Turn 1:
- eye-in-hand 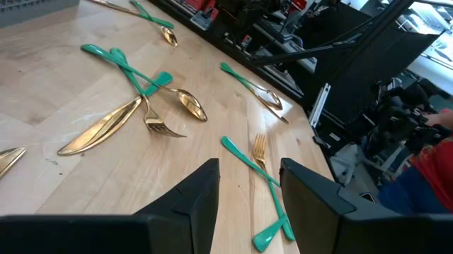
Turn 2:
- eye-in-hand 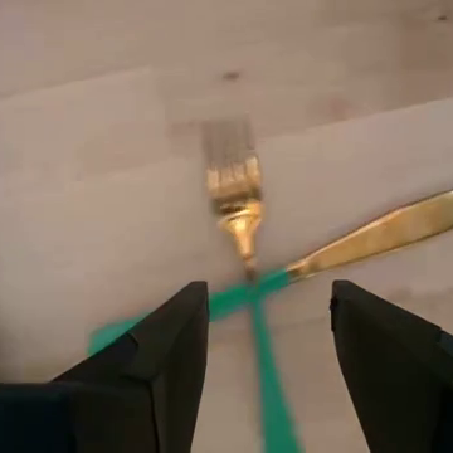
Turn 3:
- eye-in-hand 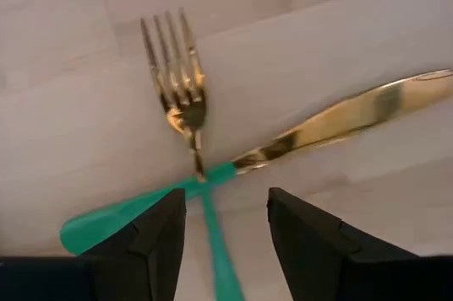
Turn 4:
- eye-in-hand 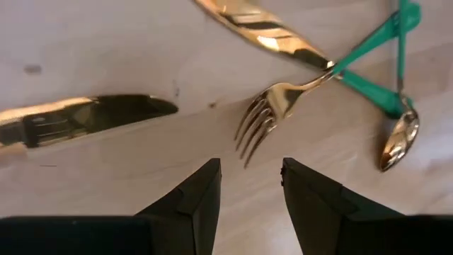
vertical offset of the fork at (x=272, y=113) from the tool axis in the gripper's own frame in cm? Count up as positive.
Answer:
1.3
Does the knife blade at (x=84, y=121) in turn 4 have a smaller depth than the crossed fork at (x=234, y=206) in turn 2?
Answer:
Yes.
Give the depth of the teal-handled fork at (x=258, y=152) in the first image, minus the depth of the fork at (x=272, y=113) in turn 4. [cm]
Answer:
22.5
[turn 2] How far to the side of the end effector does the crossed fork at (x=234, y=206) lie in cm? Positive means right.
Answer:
-0.8
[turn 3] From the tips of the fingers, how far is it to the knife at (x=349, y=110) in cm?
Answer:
8.5
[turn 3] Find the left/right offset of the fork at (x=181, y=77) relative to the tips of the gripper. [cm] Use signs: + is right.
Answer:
-1.9
